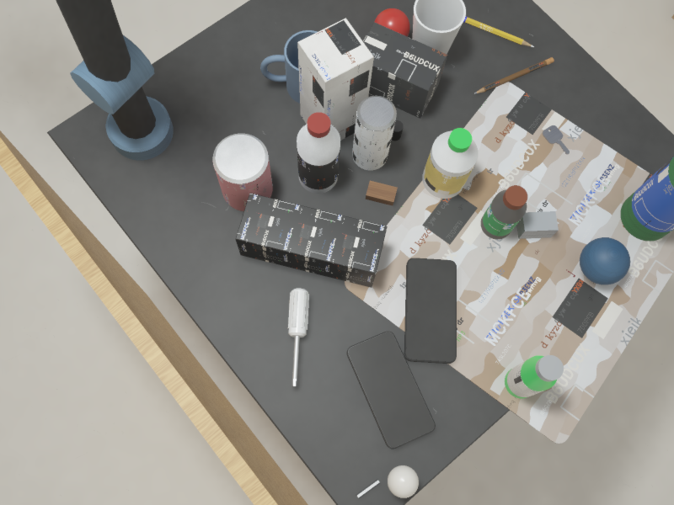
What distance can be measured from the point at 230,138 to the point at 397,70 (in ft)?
0.87

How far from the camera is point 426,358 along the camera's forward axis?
0.97 m

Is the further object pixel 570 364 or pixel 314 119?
pixel 570 364

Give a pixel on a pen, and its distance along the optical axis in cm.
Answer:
(516, 75), 111.3 cm

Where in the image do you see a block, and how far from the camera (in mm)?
(537,225), 1008 mm

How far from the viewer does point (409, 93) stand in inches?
41.11

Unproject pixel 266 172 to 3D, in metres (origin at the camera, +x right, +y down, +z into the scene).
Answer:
(-0.095, -0.107, 0.959)

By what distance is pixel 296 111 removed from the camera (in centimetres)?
109.1

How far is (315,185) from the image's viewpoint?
3.355ft

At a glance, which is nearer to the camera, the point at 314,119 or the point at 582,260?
the point at 314,119

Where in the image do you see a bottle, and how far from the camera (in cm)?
(318, 154), 93.5 cm

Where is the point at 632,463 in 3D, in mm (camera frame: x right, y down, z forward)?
(750, 536, 1806)

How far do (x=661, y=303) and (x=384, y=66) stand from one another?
4.237 feet

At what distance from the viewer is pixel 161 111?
104.5cm

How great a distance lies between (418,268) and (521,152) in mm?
251

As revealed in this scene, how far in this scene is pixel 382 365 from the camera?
3.172 ft

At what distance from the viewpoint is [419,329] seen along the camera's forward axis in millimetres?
982

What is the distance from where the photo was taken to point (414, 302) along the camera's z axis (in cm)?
99.3

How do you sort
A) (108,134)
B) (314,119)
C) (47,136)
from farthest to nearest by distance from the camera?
(47,136) → (108,134) → (314,119)

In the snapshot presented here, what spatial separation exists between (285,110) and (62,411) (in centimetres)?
112.8
